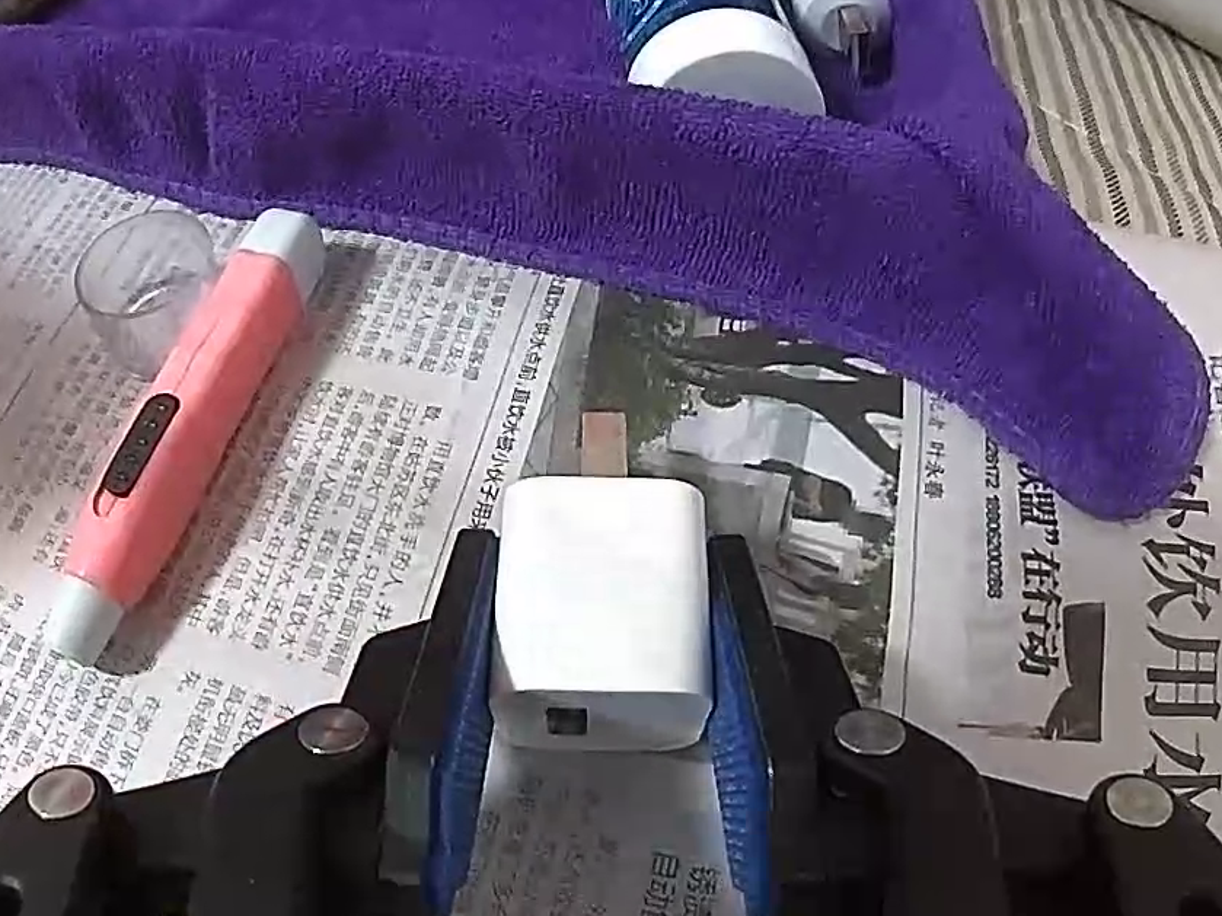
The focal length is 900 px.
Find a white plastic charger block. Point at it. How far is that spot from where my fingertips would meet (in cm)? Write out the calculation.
Where the fingertips would meet: pixel (609, 580), depth ≈ 12.9 cm
White plastic charger block: pixel (602, 613), depth ≈ 10.0 cm
Forward = object depth − fingertip depth = 10.0 − 12.9 = -2.9 cm
Right of the fingertips ≈ -0.1 cm
Down from the fingertips ≈ -0.4 cm
Total distance = √(forward² + right² + down²) = √((-2.9)² + (-0.1)² + (-0.4)²) = 2.9 cm
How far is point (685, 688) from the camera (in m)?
0.095
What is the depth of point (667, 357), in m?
0.154
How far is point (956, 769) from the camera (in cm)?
7.1
